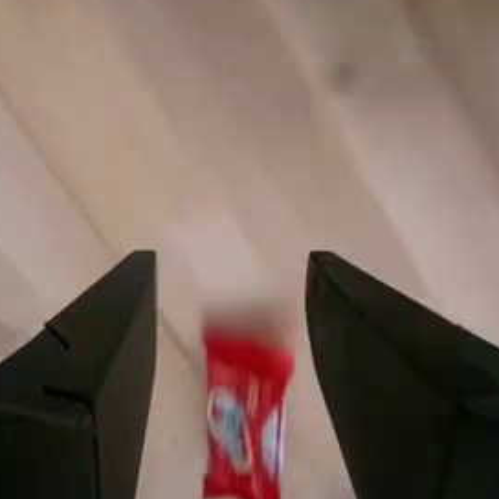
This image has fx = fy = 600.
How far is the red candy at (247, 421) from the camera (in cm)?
23.8
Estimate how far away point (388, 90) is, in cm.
17.3
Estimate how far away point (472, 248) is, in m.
0.191
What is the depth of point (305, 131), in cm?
18.5
